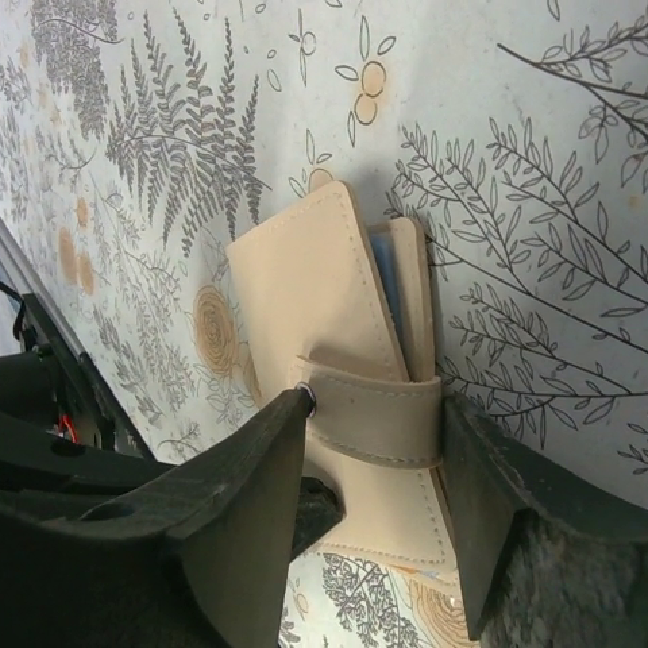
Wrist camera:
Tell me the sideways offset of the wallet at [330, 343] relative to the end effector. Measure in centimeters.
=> left: 1.2 cm
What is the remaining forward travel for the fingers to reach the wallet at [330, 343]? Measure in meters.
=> approx. 0.020 m
